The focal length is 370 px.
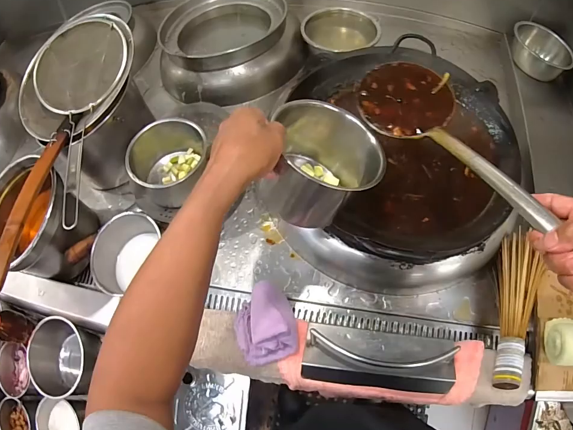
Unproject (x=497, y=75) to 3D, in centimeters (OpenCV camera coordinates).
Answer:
(56.4, -41.6, 85.4)

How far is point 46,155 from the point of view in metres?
0.572

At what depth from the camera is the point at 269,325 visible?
0.529 m

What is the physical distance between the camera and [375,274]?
68.1cm

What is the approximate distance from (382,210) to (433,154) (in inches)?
5.71

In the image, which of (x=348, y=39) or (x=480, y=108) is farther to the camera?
(x=348, y=39)

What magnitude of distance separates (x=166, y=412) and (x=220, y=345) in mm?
302

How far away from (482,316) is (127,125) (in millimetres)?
828

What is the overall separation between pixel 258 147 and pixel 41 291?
2.031ft

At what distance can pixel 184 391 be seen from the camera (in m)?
0.935

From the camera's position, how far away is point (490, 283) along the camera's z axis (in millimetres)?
641

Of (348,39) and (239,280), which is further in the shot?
(348,39)

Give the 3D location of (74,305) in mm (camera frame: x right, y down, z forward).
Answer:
(-441, 165, 650)

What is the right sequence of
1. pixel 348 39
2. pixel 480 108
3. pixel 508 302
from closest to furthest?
pixel 508 302 < pixel 480 108 < pixel 348 39

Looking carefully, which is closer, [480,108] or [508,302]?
[508,302]

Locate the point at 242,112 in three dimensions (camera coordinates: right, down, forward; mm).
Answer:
(-49, -112, 391)

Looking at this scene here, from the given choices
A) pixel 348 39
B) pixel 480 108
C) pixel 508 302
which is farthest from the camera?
pixel 348 39

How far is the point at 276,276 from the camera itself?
0.684 meters

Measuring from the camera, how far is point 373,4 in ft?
3.242

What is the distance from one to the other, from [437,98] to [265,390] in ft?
3.583

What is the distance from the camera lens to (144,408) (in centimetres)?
26.4

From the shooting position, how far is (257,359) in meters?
0.556

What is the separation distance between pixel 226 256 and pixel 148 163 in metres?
0.259
